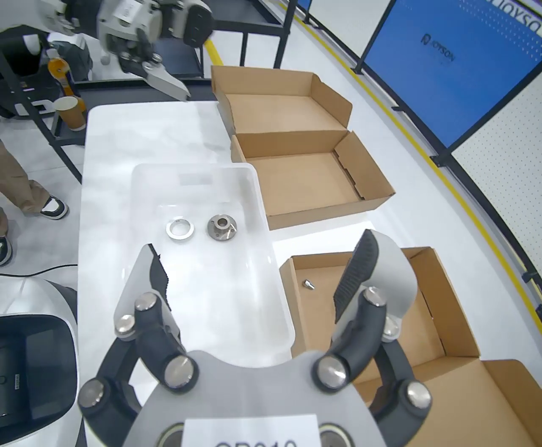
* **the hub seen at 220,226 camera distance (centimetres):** 38.8
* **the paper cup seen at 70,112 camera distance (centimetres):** 63.1
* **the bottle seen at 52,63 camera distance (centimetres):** 57.8
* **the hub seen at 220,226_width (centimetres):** 5.4
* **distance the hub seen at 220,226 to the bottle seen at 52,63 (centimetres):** 78.0
